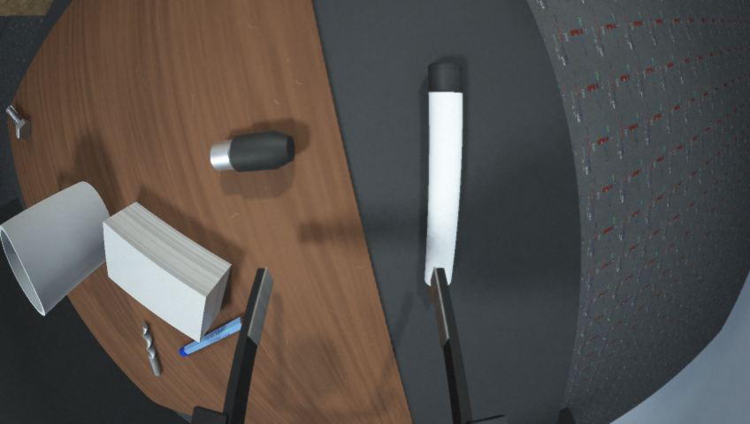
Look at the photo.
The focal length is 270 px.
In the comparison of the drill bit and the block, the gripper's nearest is the block.
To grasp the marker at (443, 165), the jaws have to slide right.
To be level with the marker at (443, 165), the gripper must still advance 2.4 cm.
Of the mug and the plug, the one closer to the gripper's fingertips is the plug.
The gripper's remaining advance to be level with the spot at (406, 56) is 5.3 cm.
